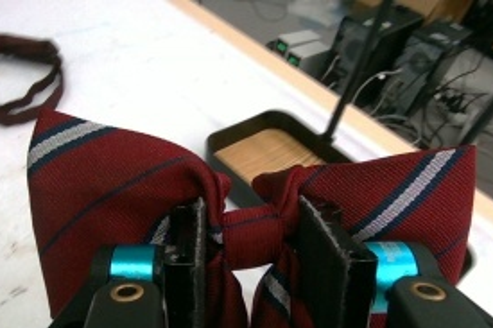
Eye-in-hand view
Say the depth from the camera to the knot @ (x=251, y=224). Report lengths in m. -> Close to 0.098 meters.
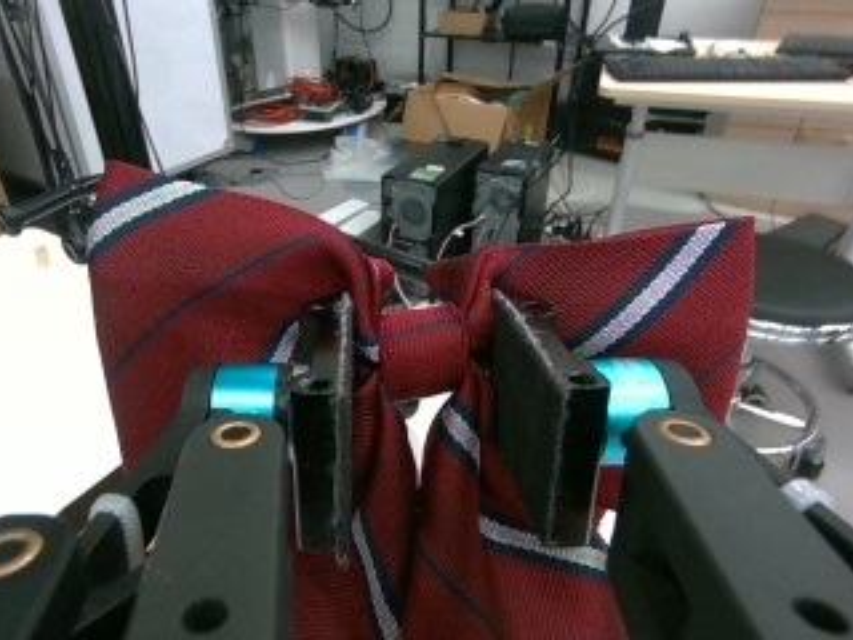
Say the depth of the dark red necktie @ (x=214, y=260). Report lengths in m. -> Close to 0.099 meters.
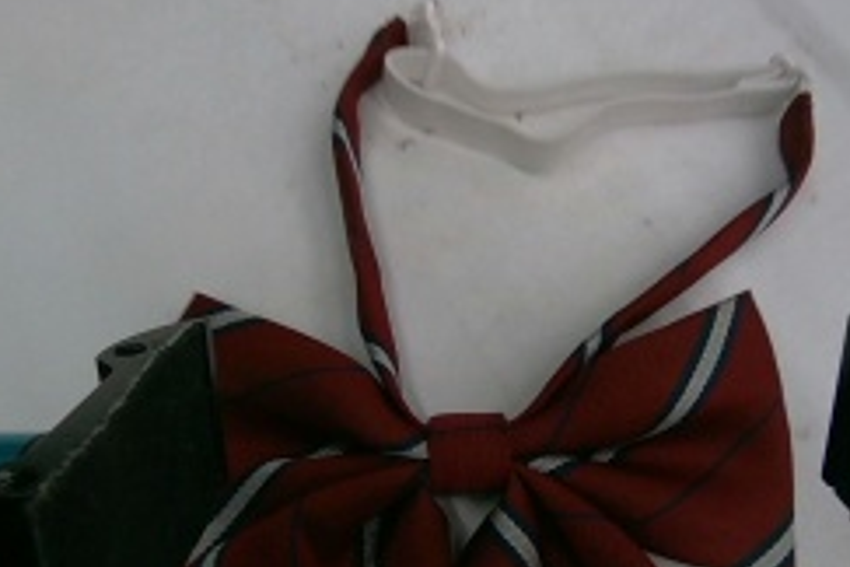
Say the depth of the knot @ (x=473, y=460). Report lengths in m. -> Close to 0.146 meters.
